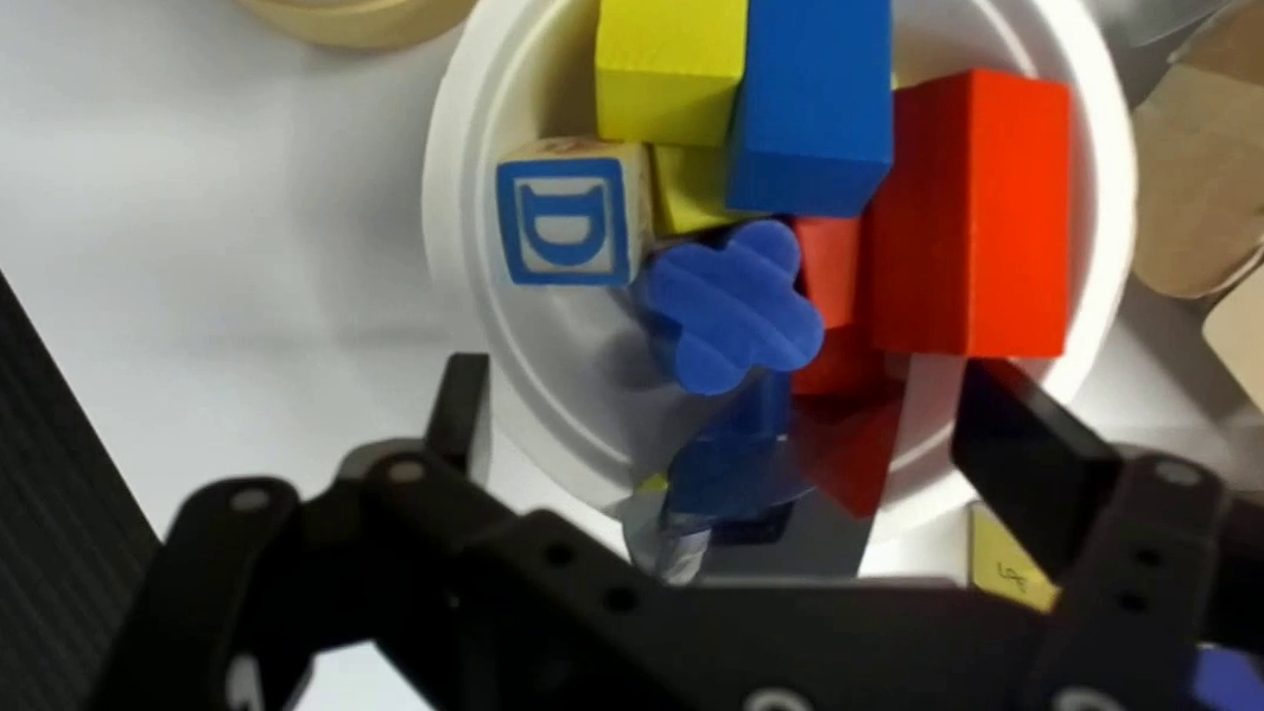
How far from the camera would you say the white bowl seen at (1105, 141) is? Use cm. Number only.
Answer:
18.3
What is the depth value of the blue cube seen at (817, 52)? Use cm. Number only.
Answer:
17.0
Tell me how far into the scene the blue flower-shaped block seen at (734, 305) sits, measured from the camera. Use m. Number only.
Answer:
0.186
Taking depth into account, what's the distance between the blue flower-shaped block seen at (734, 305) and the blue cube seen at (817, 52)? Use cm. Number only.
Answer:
5.4
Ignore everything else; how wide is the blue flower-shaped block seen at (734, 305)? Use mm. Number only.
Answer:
32
